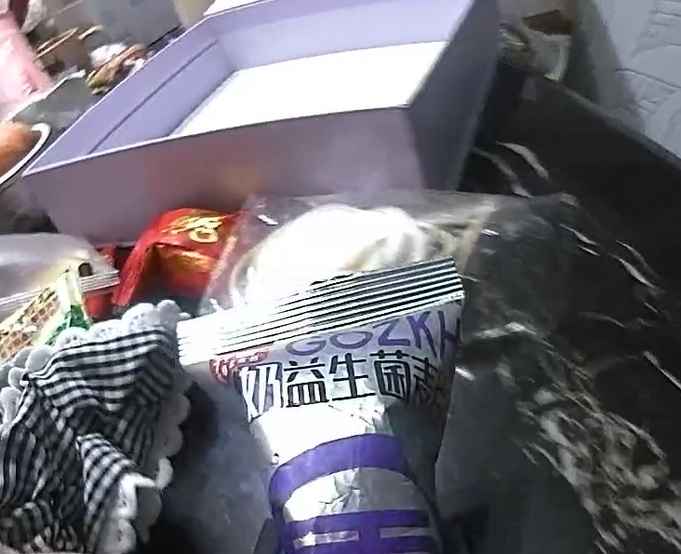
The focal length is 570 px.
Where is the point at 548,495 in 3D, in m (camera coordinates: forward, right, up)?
(0.137, 0.056, -0.057)

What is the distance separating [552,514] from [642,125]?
0.459 meters

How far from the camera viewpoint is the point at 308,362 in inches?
4.24

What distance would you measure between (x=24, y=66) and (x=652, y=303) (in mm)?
596

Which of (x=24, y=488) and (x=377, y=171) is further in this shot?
(x=377, y=171)

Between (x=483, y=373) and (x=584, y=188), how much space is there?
10.6 cm

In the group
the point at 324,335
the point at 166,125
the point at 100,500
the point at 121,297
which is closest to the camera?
the point at 324,335

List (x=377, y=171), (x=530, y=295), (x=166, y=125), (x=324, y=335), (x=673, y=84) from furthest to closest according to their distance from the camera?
(x=673, y=84) → (x=166, y=125) → (x=377, y=171) → (x=530, y=295) → (x=324, y=335)

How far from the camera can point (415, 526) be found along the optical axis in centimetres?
8.5

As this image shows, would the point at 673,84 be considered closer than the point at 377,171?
No

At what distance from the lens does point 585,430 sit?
14.8 centimetres

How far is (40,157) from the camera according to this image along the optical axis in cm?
29.4

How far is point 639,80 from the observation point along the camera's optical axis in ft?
1.542

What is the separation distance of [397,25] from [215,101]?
14.2cm

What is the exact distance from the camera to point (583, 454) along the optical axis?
0.142 m

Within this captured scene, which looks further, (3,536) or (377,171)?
(377,171)

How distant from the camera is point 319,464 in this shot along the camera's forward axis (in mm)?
90

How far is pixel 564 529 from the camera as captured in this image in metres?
0.129

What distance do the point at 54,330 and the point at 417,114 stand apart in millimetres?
161

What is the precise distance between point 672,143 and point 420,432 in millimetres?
470

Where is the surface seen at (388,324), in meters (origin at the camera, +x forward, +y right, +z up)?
(0.115, 0.010, -0.010)

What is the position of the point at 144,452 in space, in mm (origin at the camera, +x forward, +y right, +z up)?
(174, -65, -55)

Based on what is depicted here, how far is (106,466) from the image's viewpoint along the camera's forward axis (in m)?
0.147
